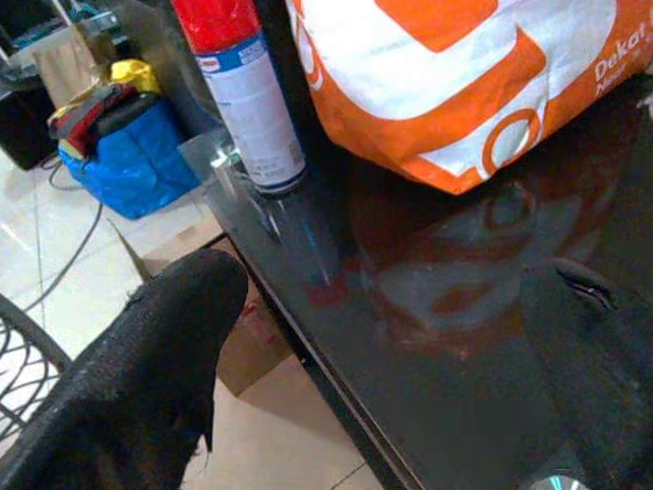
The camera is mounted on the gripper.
Prompt: Compare the depth of the point at (221,307) and the point at (400,366); which is closer to the camera?
Response: The point at (221,307)

Prompt: Compare the depth of the point at (576,138) and the point at (545,252); which is closer to the camera?
Response: The point at (545,252)

Prompt: Compare the depth of the point at (145,127) and the red cap at (214,12); which is closer to the camera?
Response: The red cap at (214,12)

